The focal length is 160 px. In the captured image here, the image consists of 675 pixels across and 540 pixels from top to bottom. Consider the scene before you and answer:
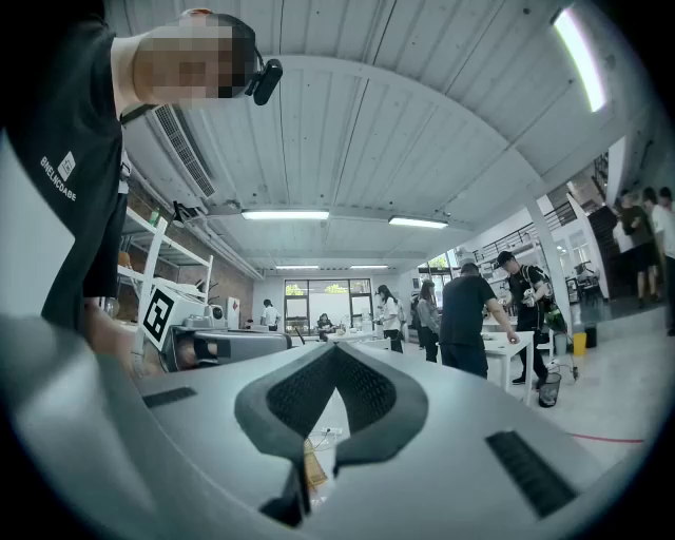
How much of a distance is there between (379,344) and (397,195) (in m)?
2.177

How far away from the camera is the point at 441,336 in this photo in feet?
3.676

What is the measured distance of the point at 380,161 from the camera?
175.8 cm

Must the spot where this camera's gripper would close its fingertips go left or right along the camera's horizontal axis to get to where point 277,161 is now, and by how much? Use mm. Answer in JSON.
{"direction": "left", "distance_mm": 738}

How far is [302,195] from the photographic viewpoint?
229.8 cm

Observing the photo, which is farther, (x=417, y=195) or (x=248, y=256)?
(x=248, y=256)

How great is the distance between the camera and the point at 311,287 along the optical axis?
16.958 feet

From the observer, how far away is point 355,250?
14.654 ft

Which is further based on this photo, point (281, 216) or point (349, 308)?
point (349, 308)

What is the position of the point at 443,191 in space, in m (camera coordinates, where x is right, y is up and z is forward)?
(1.682, 1.232, 2.176)

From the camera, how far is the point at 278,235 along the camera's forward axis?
3.406 metres

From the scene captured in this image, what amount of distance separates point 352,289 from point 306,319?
5.914 feet

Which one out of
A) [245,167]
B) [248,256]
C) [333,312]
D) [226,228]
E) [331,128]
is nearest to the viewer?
[331,128]

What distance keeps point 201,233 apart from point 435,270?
6853 mm

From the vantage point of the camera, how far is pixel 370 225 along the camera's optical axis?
3.228 meters

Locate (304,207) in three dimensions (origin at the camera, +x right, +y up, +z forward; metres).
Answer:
(-0.583, 1.006, 2.537)

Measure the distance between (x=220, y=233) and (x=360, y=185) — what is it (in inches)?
116.15

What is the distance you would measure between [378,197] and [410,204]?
63.3 cm

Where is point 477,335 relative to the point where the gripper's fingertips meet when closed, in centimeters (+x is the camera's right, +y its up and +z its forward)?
(101.9, -44.9, 79.9)

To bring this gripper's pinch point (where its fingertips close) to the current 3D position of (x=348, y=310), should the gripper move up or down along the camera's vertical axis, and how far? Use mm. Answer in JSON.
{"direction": "down", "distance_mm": 1364}

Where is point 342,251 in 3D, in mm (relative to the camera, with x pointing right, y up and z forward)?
(82, 448, 4422)

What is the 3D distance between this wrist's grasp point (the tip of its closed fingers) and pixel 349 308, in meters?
5.233

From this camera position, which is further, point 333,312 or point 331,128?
point 333,312

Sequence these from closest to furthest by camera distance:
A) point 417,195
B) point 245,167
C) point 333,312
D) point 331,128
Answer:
point 331,128 < point 245,167 < point 417,195 < point 333,312

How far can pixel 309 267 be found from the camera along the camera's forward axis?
453.7 centimetres

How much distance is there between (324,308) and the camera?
509.7cm

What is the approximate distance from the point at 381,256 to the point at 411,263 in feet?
4.394
